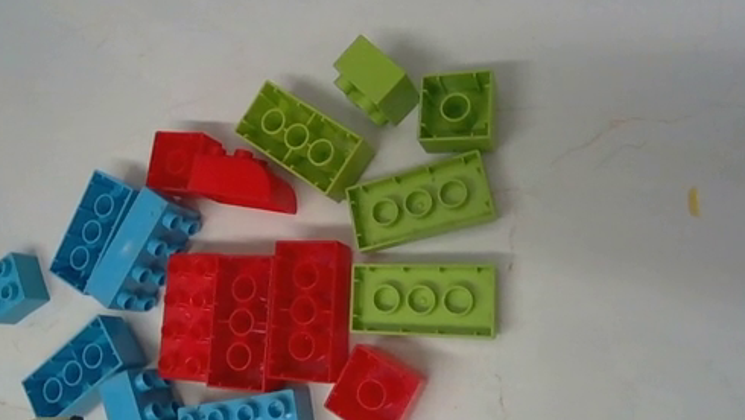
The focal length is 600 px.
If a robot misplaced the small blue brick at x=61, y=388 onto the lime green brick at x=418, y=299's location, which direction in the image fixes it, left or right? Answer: Left
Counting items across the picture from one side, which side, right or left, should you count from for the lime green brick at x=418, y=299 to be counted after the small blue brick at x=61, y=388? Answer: Left
